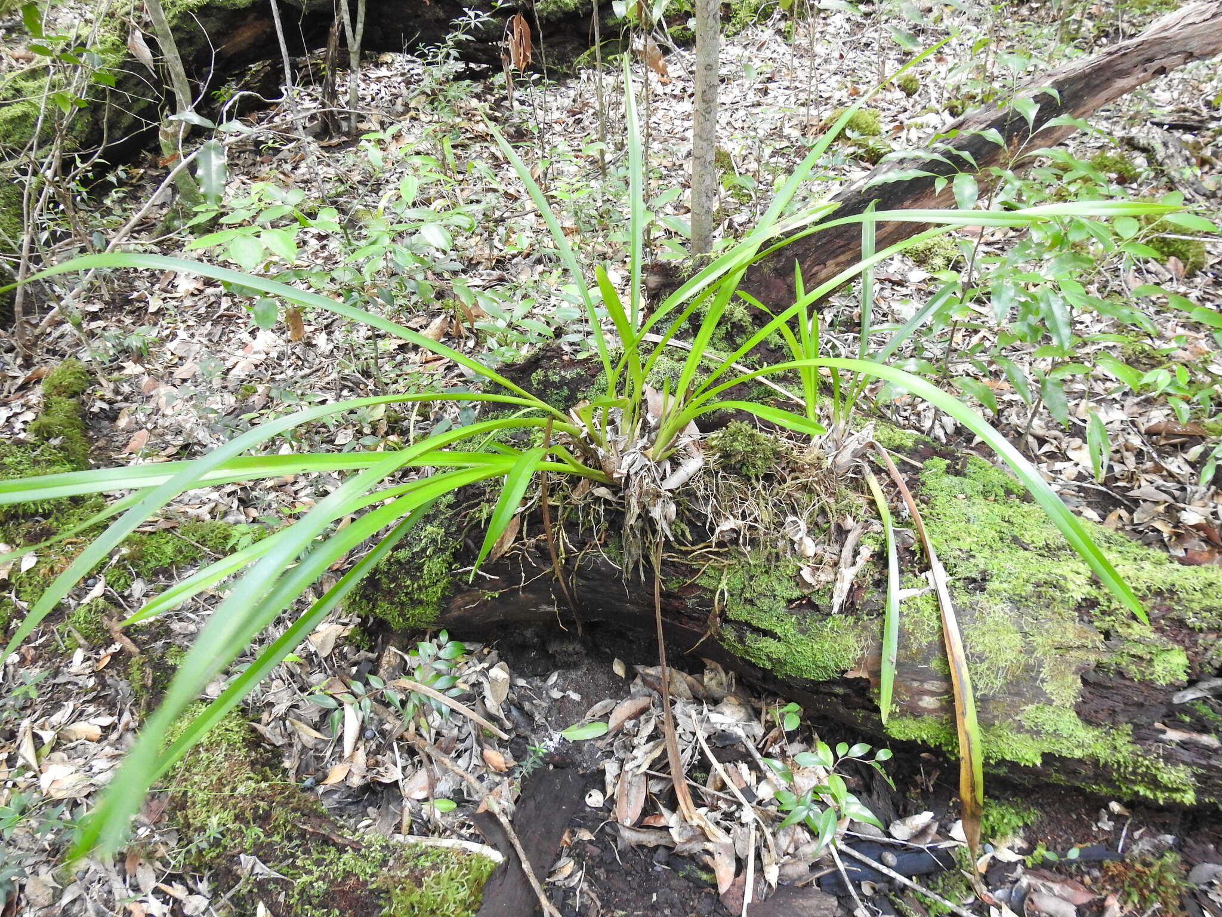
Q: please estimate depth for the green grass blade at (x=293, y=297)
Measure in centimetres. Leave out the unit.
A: 71.8
